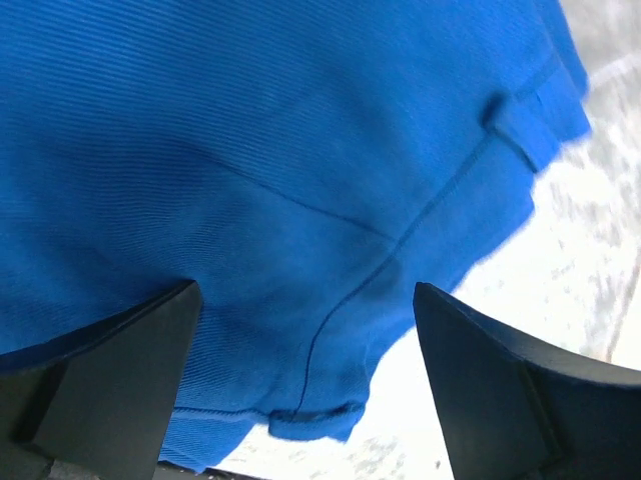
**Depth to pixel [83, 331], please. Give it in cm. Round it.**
9 cm

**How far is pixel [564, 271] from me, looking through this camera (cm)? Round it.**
29 cm

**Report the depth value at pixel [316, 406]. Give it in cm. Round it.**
21 cm

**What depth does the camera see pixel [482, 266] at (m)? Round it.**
0.24 m

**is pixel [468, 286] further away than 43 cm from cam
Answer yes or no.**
no

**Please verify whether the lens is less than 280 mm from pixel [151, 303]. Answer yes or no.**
yes

